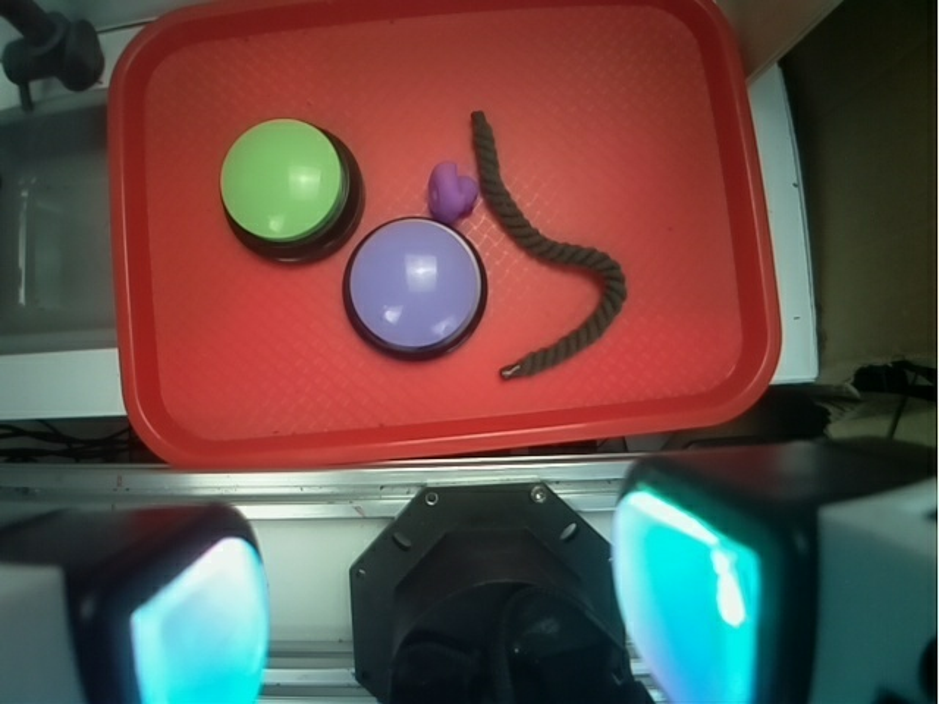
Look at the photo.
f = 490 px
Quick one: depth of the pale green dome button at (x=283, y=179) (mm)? 269
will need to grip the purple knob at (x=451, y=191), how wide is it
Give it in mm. 29
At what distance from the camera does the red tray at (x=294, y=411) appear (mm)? 298
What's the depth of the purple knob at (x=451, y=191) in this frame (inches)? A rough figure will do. 11
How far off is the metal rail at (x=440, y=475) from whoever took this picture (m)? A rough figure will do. 0.28
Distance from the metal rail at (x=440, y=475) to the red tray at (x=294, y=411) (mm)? 99
